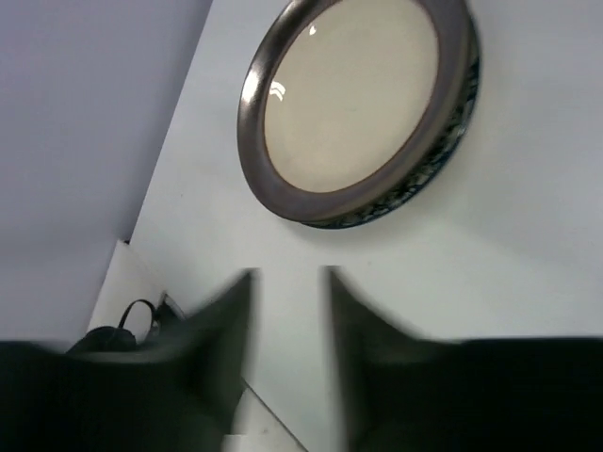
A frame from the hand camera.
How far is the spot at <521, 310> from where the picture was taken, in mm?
It's roughly 260 millimetres from the lens.

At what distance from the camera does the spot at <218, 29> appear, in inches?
Estimated at 21.7 inches.

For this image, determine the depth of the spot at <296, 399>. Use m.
Maybe 0.370 metres.

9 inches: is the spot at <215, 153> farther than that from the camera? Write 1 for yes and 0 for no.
1

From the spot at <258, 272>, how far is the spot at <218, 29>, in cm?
Best guess: 37.8 centimetres.

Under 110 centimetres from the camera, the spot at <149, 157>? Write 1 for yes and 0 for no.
1

